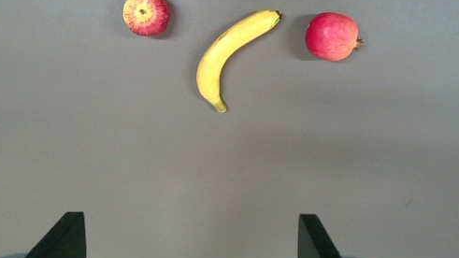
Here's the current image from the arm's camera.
Splitting the picture with one vertical line so the apple and the banana land on different sides, which side gets the apple: left or right?

left

From the camera's perspective, is 'to the left of the apple' a wrong description of where the banana is?

yes

Were the pinkish-red round fruit at (332, 35) dragged directly away from the gripper, would it drift right or left in this view?

right

Which side of the image, right or left, is nearer to the pinkish-red round fruit at (332, 35)?

right

